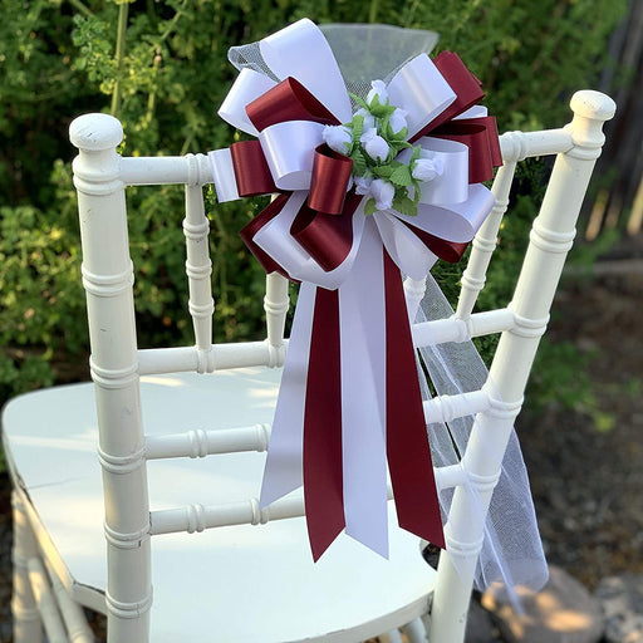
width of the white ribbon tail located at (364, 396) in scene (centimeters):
3.3
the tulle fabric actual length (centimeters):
51.7
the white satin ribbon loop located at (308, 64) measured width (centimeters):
4.1
